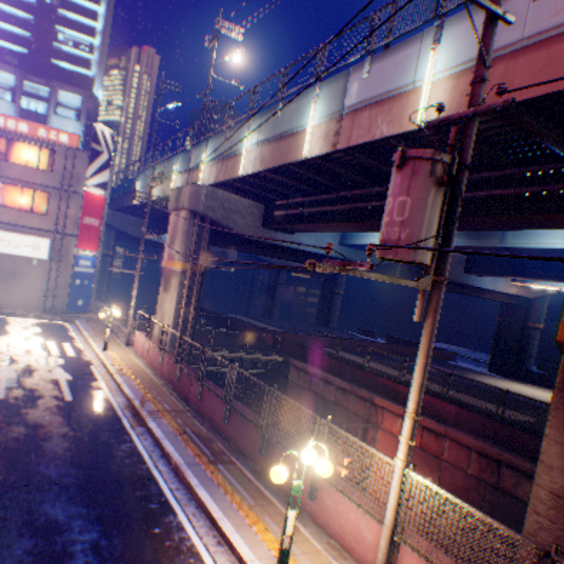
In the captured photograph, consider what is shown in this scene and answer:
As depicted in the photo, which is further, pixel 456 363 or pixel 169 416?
pixel 456 363

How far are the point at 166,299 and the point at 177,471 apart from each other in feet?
49.4

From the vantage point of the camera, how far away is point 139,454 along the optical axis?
11.6 m

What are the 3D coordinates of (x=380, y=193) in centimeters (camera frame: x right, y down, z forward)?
(361, -330, 1802)

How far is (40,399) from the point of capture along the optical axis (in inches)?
560

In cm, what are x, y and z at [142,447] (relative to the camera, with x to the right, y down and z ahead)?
(-392, 462, 1212)

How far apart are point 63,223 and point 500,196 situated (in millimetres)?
27700

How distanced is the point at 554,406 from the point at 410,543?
126 inches

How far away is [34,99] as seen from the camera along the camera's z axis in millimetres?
53199

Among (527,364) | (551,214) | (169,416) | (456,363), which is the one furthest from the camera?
(456,363)

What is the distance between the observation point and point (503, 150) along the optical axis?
1320cm

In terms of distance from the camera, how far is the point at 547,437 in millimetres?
7768

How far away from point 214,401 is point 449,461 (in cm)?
1078

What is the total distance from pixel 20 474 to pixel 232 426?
5.88m

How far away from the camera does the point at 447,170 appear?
7156 millimetres

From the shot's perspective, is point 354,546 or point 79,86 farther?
point 79,86

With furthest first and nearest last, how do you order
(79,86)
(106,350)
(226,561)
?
(79,86) > (106,350) > (226,561)

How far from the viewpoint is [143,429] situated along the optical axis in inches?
530

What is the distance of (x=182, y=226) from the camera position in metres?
24.3

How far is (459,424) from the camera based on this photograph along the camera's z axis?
1951 centimetres

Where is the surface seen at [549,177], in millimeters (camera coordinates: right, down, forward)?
(6797, -2649, 12846)

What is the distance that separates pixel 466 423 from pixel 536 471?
39.9ft

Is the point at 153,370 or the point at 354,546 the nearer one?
the point at 354,546
